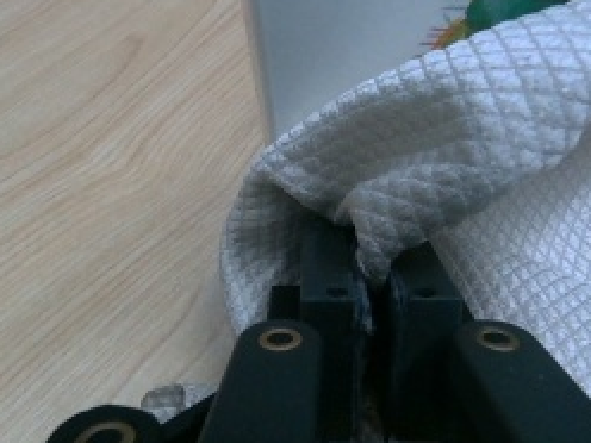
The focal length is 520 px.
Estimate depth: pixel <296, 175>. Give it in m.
Approximately 0.087 m.
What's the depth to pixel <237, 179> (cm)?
Roughly 15.5 cm from the viewpoint.
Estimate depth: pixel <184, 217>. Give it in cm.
Depth: 14.8 cm.
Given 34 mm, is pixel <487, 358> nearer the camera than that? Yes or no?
no
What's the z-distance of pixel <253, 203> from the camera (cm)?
About 9.1 cm from the camera.
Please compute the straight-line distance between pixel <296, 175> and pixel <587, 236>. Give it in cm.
Roughly 6.0 cm in a straight line.
